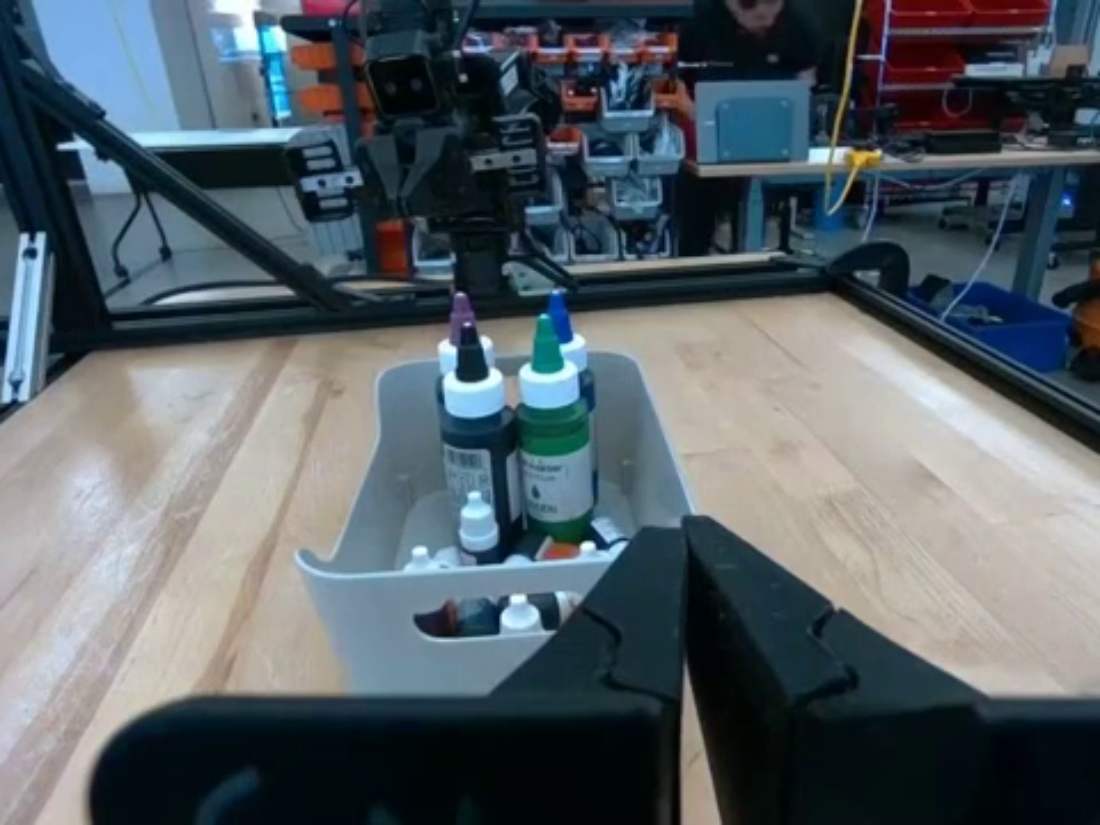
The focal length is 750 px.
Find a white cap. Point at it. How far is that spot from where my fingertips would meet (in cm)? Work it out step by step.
Where the fingertips would meet: pixel (681, 543), depth ~ 10.9 cm
White cap: pixel (480, 525), depth ~ 34.2 cm
Ahead = object depth - fingertip depth = 34.2 - 10.9 = 23.3 cm
Right of the fingertips ~ -7.0 cm
Down from the fingertips ~ 3.2 cm
Distance = sqrt(ahead**2 + right**2 + down**2) = sqrt(23.3**2 + (-7.0)**2 + 3.2**2) = 24.5 cm
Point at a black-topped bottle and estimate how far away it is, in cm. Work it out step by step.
Location: (480, 425)
Edges: (444, 436), (517, 432)
Span in pixels = sqrt((517 - 444)**2 + (436 - 432)**2) = 73 px
True span ~ 3.3 cm
Depth = focal length * true span / span in pixels = 750 * 3.3 / 73 = 33.9 cm
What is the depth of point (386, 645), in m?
0.26
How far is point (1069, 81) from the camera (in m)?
3.23
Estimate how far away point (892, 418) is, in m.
0.52
